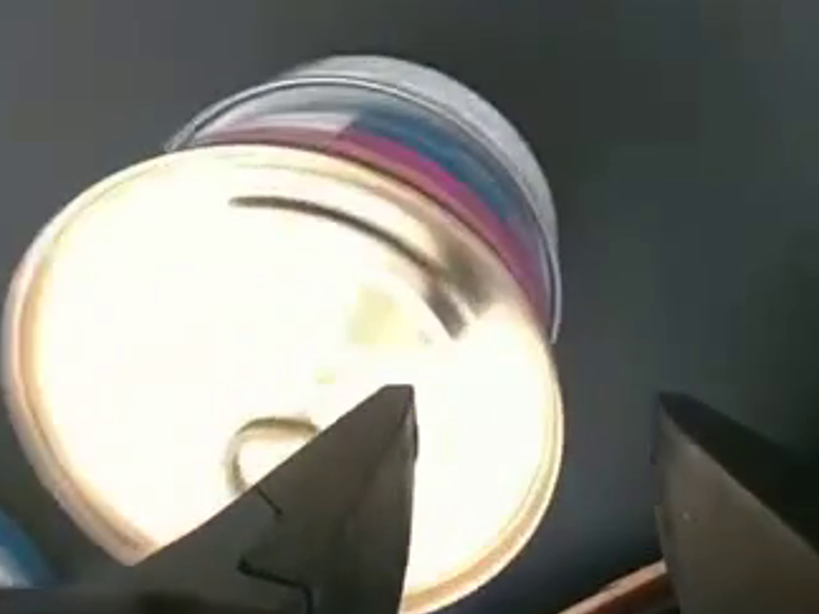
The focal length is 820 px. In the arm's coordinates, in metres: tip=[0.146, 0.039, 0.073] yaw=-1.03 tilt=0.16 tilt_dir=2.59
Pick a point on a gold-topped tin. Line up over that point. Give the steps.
Gold-topped tin: at (281, 387)
Where the gripper would land: (542, 387)
Error right in the image ~ -0.037 m
Error up in the image ~ -0.002 m
Image right, in the arm's axes = (cos(yaw), sin(yaw)) = (cos(-1.03), sin(-1.03)) = (0.515, -0.857)
Image up, in the arm's axes = (-sin(yaw), cos(yaw)) = (0.857, 0.515)
Move = error right * image right + error up * image up = -0.037 * (0.515, -0.857) + (-0.002) * (0.857, 0.515) = (-0.021, 0.031) m
New position = tip + move = (0.146, 0.039) + (-0.021, 0.031) = (0.125, 0.070) m
Distance to move = sqrt((-0.021)**2 + 0.031**2) = 0.037 m
Lined up before moving (within 0.02 m)? 0.037 >= 0.02, so no
